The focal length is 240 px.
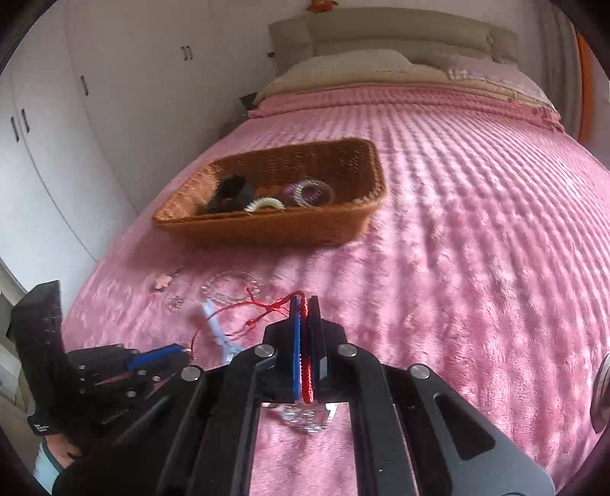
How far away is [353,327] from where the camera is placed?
180 mm

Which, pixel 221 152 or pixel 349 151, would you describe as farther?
pixel 221 152

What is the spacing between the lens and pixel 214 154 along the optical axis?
60.3 cm

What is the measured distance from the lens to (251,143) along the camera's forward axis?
1.949 ft

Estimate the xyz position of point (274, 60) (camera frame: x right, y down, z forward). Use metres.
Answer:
(-0.231, -1.467, 1.404)

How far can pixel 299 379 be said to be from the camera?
73mm

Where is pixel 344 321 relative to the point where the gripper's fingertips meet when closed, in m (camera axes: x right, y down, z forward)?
(0.032, 0.023, 0.057)

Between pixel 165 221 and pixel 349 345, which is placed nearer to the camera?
pixel 349 345

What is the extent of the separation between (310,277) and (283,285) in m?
0.03

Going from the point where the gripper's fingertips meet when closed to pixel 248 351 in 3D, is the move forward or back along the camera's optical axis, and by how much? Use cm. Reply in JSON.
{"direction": "back", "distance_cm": 4.9}

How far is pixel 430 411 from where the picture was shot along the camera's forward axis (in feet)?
0.16

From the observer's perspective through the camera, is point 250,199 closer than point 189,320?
No

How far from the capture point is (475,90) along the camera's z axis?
68.3 cm

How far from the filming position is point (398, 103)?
70.9 cm

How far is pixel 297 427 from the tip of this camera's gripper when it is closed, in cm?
9.0

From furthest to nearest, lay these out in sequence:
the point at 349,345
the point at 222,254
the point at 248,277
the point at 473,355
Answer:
the point at 222,254, the point at 248,277, the point at 473,355, the point at 349,345

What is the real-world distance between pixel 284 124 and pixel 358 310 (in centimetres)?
67.1

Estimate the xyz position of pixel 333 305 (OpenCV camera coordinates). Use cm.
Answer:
(2.6, 5.0, 19.8)

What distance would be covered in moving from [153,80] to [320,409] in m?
1.62

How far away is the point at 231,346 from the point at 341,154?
28.5cm

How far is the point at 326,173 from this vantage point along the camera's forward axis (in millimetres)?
339

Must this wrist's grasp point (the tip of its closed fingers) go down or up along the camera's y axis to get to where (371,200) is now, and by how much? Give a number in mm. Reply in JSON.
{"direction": "up", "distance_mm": 78}

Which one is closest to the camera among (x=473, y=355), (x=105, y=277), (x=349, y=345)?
(x=349, y=345)

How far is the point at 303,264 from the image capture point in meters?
0.24

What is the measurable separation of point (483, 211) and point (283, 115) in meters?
0.81

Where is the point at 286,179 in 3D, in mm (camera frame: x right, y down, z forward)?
(-27, -107, 355)

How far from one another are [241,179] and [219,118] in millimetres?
1660
